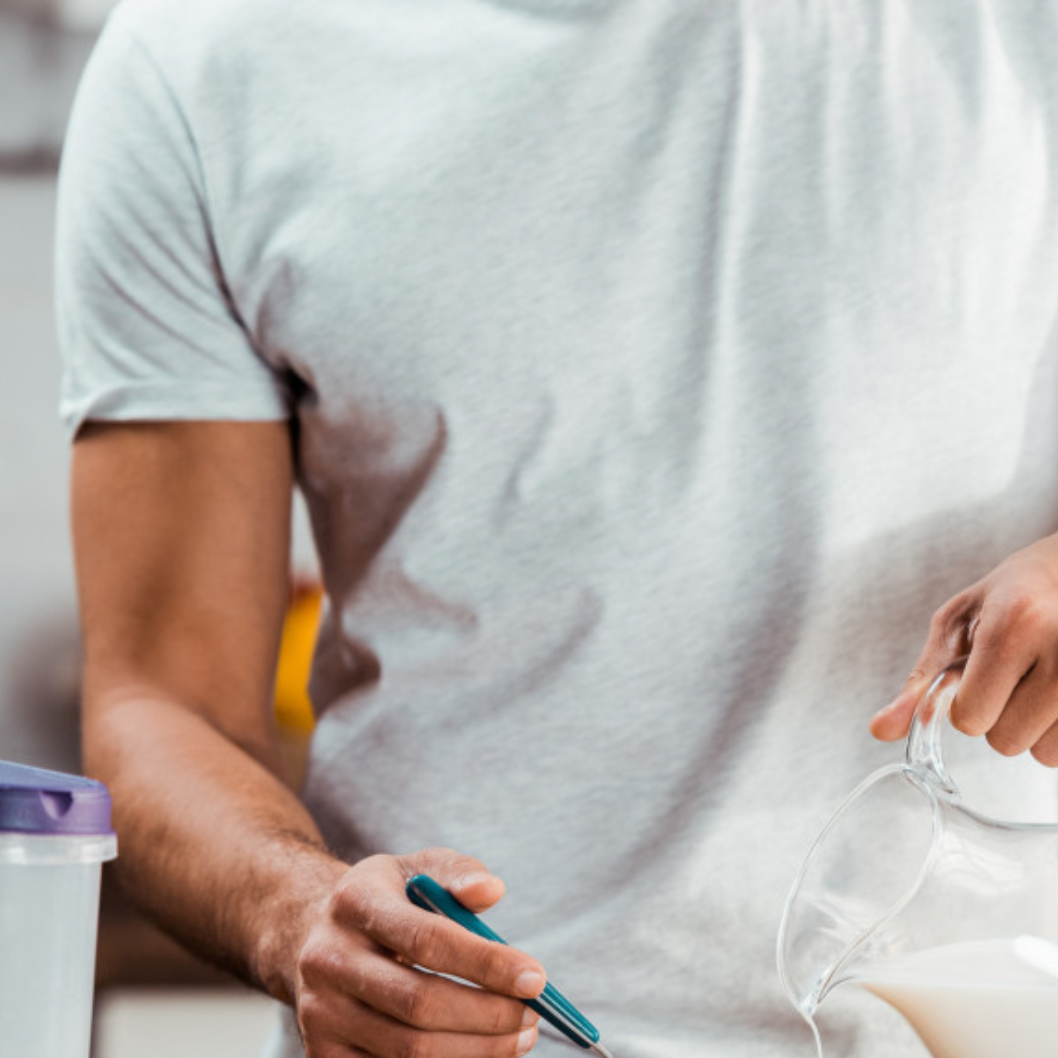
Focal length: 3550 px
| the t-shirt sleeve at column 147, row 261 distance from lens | 71.3 in. |
